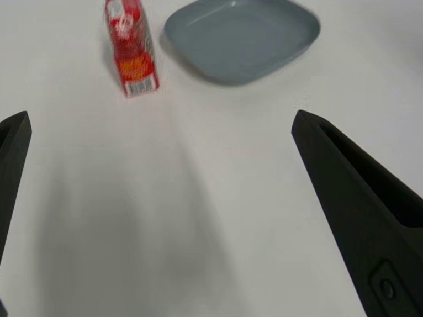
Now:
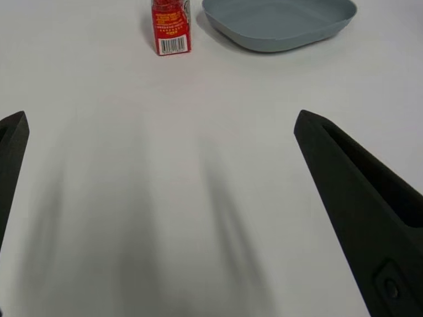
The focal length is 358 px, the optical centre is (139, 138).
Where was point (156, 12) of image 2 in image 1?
[119, 59]
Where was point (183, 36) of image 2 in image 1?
[149, 77]
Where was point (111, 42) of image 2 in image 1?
[75, 81]
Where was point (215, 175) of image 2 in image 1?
[200, 247]
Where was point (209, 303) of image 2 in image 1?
out of view
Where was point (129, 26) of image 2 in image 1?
[91, 57]
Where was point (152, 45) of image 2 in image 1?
[117, 83]
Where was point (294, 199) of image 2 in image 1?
[277, 269]
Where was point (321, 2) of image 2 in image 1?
[284, 13]
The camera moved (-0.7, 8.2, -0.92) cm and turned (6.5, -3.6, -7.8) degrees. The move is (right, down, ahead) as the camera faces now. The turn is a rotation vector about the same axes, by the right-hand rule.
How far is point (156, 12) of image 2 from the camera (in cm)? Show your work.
In image 1: (119, 59)
Lens distortion: small
Corrected for the turn = (119, 59) rotated by (-6.5, 3.6, 7.8) degrees = (150, 100)
Parallax in y = 100 - 12 = 88 px
Pixels from centre = 100 - 138 = -38 px
Depth = (focal length × move down - pixels from centre × move ahead) / parallax = (358 × 8.2 - (-38) × (-0.92)) / 88 = (2935.6 - 34.96) / 88 = 2900.64 / 88 = 33.0 cm
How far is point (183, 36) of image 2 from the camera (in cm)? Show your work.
In image 1: (149, 77)
Lens distortion: small
Corrected for the turn = (149, 77) rotated by (-6.5, 3.6, 7.8) degrees = (177, 121)
Parallax in y = 121 - 36 = 85 px
Pixels from centre = 121 - 138 = -17 px
Depth = (focal length × move down - pixels from centre × move ahead) / parallax = (358 × 8.2 - (-17) × (-0.92)) / 85 = (2935.6 - 15.64) / 85 = 2919.96 / 85 = 34.4 cm
